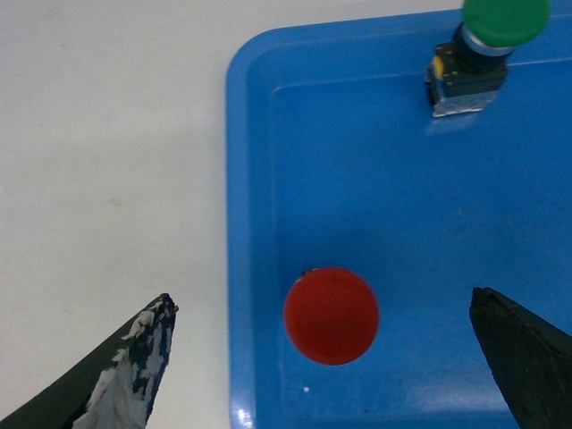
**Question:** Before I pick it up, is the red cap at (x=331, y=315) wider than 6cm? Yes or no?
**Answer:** no

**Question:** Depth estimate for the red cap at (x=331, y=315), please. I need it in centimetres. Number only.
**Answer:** 14.3

